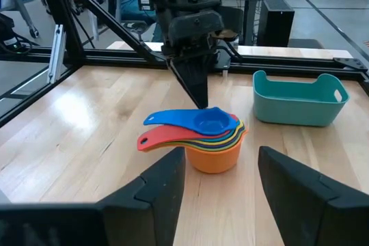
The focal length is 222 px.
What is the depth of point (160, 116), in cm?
31.1
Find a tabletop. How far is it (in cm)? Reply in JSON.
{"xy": [121, 85], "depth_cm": 52.2}
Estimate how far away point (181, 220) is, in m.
0.266
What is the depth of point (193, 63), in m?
0.285
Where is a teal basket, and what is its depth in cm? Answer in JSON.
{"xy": [298, 102], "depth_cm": 35.7}
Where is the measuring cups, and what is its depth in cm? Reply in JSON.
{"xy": [213, 146], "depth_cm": 28.1}
